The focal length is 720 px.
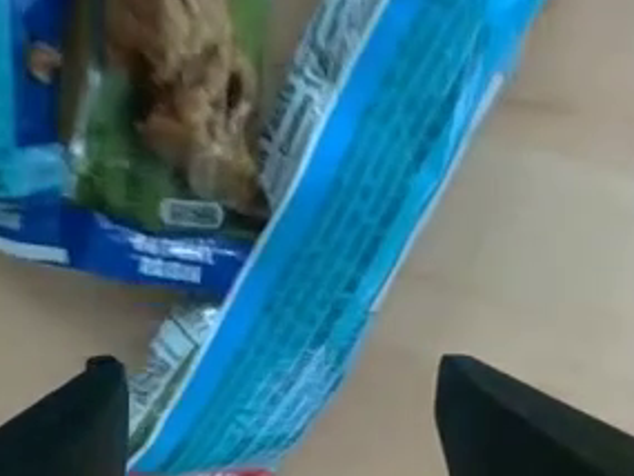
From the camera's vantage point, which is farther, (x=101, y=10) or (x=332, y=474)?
(x=332, y=474)

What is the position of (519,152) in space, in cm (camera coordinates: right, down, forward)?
(3.7, -1.6, 14.0)

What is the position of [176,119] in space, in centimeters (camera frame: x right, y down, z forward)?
(-2.2, -1.9, 11.4)

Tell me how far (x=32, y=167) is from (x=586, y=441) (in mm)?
92

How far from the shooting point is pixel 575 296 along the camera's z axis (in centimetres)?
14.6

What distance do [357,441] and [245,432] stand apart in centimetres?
3.1

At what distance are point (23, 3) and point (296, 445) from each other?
10.2 centimetres

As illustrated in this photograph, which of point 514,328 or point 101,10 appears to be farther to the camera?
point 514,328

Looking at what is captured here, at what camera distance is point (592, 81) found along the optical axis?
136 mm

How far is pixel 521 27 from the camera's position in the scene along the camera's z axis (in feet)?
0.403

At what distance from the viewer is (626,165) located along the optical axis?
5.50 inches

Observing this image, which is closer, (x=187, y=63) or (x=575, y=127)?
(x=187, y=63)

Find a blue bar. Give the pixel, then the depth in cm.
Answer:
(339, 210), 12.2 cm

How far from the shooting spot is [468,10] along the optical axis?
4.61 inches

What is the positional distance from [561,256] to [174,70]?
0.081 metres

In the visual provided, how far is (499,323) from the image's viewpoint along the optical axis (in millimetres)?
147

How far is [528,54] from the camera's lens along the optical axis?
0.136 metres

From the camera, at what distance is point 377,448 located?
154 millimetres
